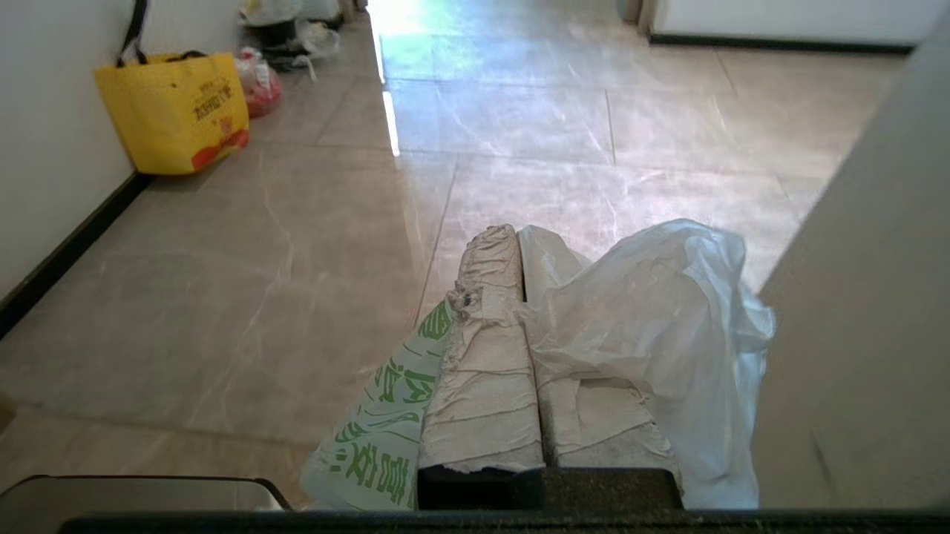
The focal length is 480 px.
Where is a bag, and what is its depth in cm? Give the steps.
Location: (176, 106)
Edge pixels: (109, 112), (231, 56)
Apparent size = sqrt((231 - 109)^2 + (112 - 56)^2) = 134 px
Real size: about 31.5 cm
Distance from the camera = focal length * real size / apparent size = 480 * 31.5 / 134 = 112.8 cm
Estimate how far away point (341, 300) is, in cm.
95.9
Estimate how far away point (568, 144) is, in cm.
133.0
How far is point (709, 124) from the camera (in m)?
1.405
